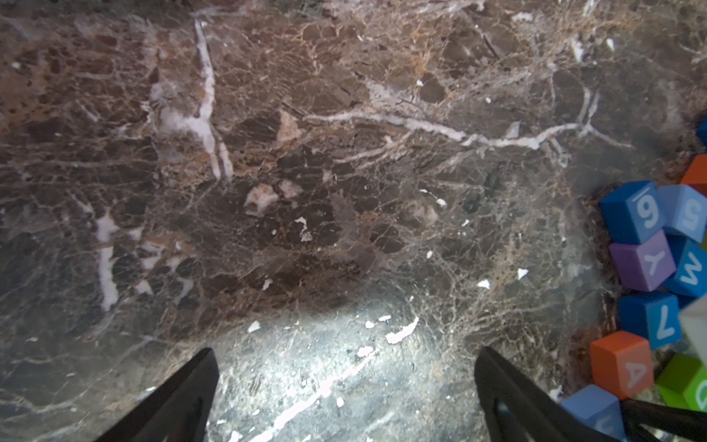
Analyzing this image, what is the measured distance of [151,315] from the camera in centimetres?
11.7

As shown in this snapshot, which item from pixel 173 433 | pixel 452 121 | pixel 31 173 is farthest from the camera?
pixel 452 121

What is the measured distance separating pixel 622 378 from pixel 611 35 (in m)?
0.210

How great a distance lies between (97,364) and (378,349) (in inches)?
5.10

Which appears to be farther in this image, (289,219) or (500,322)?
(500,322)

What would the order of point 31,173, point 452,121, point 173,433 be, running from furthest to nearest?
point 452,121, point 31,173, point 173,433

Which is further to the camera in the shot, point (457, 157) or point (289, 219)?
point (457, 157)

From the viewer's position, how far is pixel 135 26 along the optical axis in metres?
0.112

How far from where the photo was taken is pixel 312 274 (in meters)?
0.135

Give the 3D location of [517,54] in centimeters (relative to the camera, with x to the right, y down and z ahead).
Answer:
(10.2, -9.8, 16.5)

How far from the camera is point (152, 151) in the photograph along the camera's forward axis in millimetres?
115

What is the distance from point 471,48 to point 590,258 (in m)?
0.151

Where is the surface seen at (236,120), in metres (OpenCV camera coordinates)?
(-0.057, -0.046, 0.124)

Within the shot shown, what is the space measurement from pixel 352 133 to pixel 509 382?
11.6 centimetres

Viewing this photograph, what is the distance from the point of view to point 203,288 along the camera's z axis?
122 millimetres

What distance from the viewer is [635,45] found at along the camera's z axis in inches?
7.52

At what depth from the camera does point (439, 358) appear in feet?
0.510

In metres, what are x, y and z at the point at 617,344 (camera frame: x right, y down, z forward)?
(0.164, 0.072, 0.172)

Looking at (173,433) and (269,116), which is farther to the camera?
(269,116)

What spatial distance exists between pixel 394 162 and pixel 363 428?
0.135 m

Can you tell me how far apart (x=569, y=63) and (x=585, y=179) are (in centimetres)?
7.3

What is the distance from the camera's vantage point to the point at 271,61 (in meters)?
0.127

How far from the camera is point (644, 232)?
17.4cm
